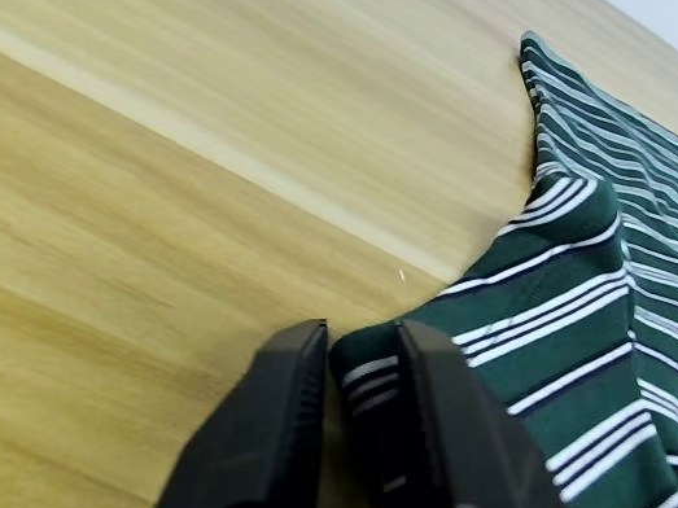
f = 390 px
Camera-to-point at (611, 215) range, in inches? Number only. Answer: 5.9
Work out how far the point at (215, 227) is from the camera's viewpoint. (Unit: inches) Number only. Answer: 4.2
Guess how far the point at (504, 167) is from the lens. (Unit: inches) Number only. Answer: 7.3
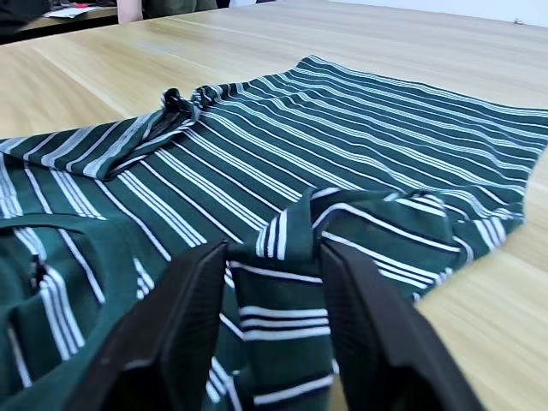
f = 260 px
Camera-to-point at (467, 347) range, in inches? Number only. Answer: 4.5
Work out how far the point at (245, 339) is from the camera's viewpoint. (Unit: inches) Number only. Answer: 4.3
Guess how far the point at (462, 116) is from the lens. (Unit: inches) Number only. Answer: 9.9
